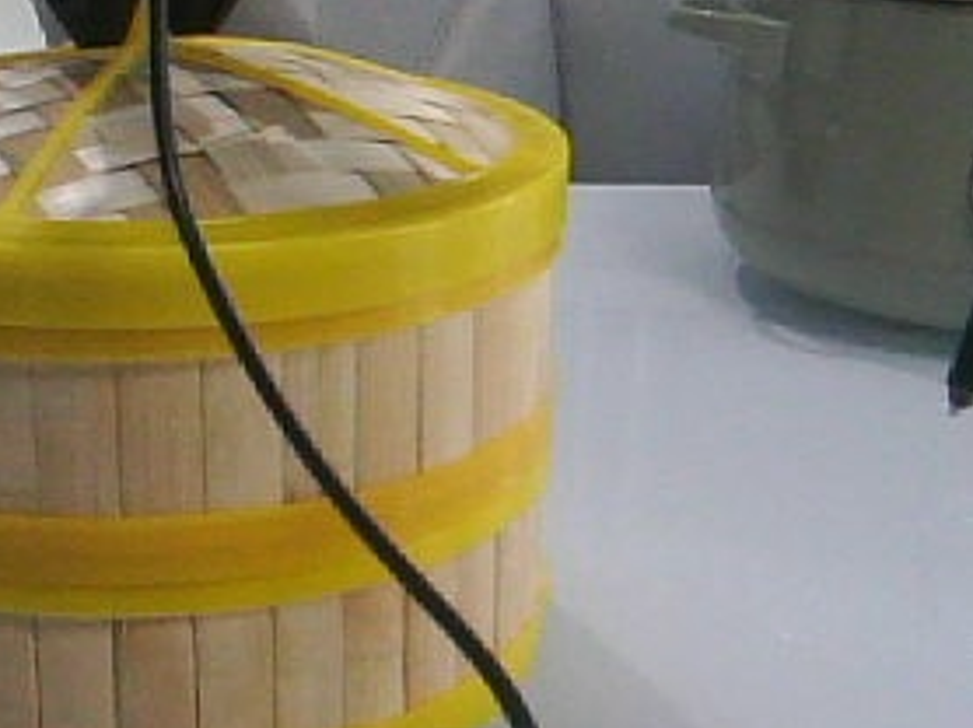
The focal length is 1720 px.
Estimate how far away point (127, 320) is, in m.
0.353
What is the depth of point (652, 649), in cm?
48.2
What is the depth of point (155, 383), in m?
0.361
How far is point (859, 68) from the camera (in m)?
0.671
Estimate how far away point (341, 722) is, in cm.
40.2
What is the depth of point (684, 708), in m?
0.454
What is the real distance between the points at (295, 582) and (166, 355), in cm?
6.2
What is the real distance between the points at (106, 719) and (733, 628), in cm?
20.0
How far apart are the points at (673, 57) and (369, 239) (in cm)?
79.4
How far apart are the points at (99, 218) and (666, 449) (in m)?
0.307
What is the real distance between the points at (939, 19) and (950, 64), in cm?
1.7
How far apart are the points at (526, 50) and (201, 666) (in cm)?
77.2
